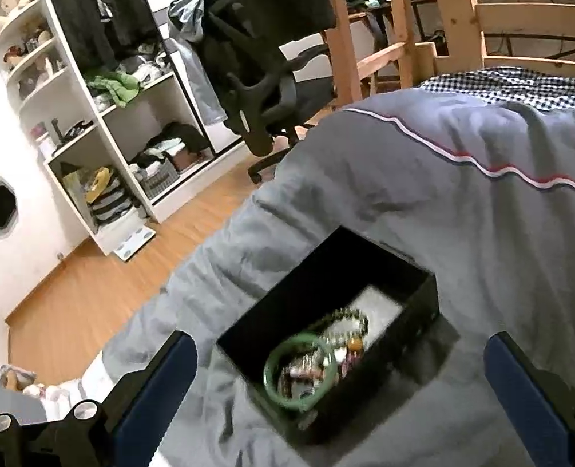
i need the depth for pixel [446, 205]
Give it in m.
It's about 0.386 m away.

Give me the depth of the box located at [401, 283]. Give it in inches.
About 12.6 in.

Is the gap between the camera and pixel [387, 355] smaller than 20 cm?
no

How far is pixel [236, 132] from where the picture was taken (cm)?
Close to 169.9 cm.

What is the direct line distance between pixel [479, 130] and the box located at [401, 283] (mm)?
Approximately 304 mm.

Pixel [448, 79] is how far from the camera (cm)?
75.6 cm from the camera.

